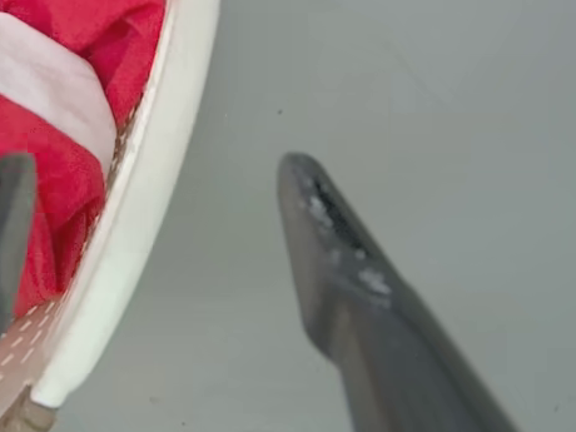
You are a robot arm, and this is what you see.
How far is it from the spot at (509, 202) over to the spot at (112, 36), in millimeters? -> 209 mm
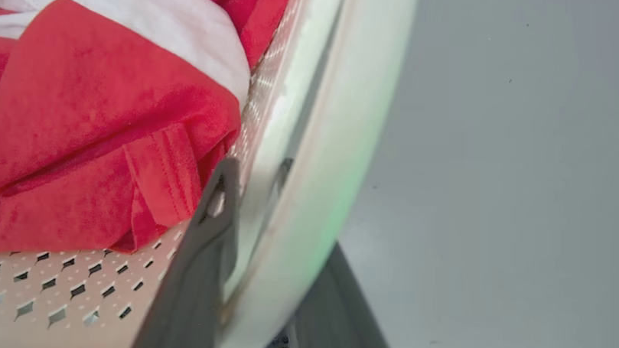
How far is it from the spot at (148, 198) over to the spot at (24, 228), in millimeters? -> 59 mm
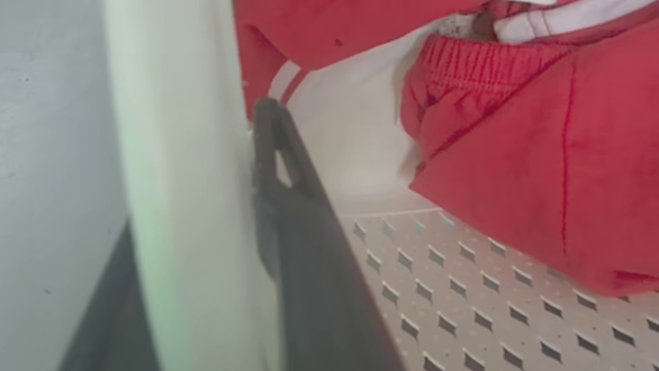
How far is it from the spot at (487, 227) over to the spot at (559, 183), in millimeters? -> 38 mm
